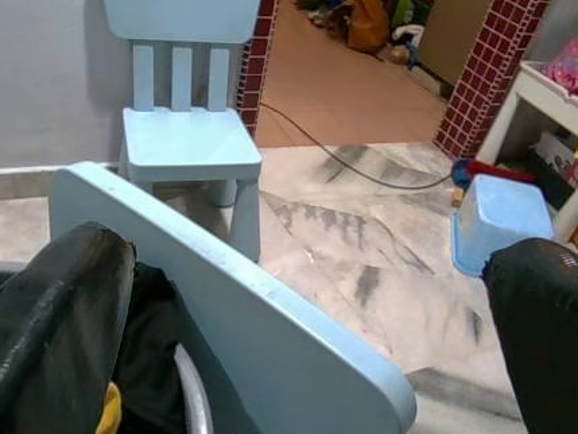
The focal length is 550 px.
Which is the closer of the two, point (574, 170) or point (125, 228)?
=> point (125, 228)
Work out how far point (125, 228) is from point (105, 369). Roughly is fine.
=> 38 centimetres
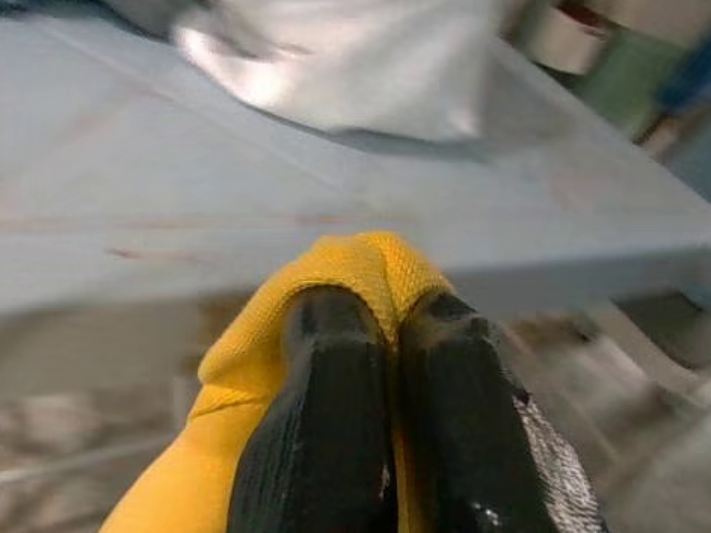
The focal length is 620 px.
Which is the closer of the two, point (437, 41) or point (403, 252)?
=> point (403, 252)
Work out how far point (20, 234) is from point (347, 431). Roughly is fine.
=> 16 centimetres
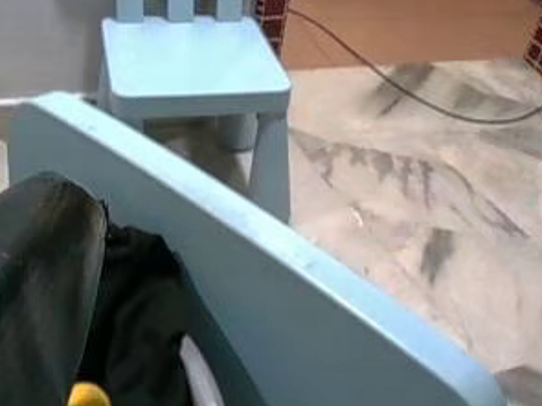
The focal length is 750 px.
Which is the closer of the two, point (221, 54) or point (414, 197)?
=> point (221, 54)
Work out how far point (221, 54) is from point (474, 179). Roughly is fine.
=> 62 centimetres
